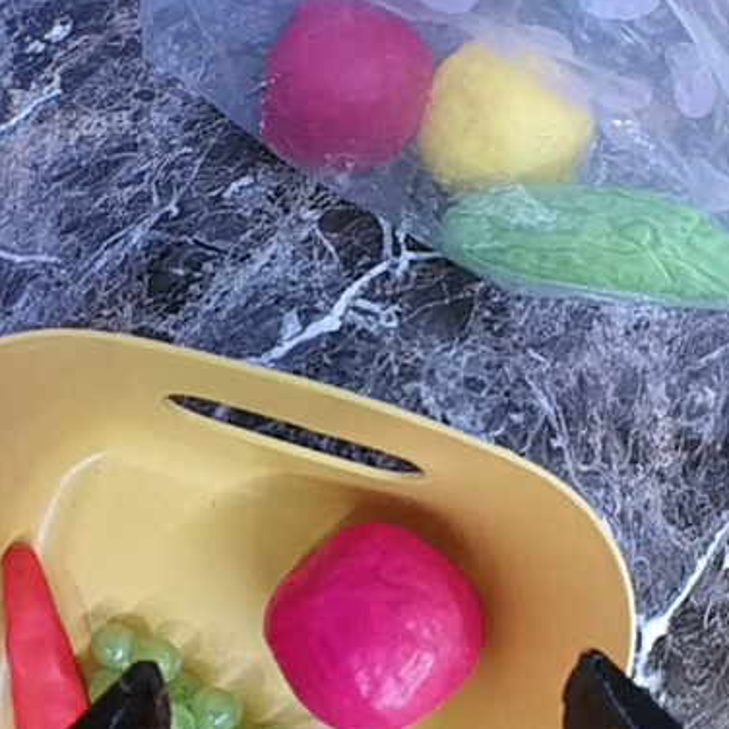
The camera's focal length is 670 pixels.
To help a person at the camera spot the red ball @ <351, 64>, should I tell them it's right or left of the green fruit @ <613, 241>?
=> Left
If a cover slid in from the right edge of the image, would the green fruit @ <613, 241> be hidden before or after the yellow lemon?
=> Before
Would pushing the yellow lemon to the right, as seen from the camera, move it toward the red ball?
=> No
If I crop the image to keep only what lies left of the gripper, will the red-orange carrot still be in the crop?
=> Yes
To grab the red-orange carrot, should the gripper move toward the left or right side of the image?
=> Left
